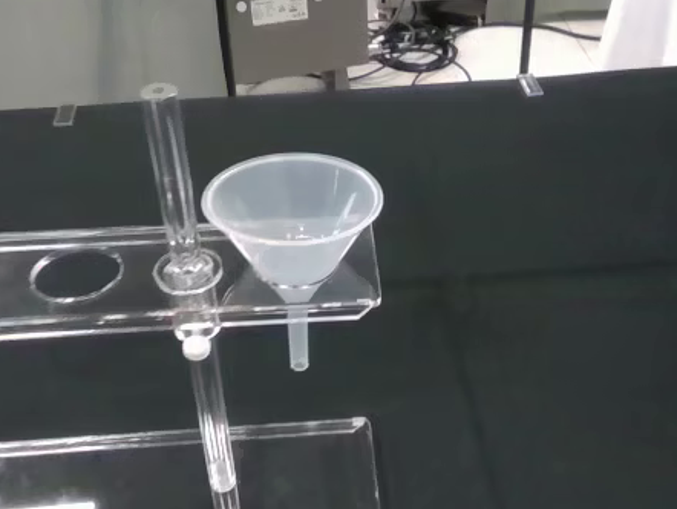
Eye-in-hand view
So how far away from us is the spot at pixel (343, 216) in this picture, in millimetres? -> 491 millimetres
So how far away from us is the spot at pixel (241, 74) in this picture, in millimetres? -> 2215 millimetres
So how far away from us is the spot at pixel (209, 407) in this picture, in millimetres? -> 543 millimetres
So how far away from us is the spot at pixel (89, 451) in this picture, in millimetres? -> 626 millimetres
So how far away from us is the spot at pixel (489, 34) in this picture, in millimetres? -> 2636 millimetres
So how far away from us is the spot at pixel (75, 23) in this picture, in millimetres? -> 1497 millimetres
